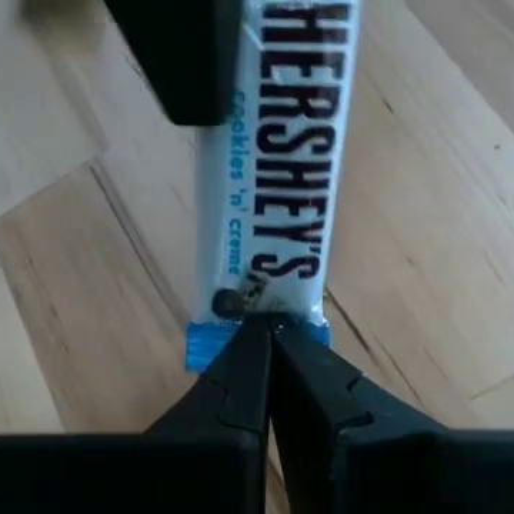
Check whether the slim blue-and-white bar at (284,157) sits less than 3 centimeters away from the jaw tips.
No
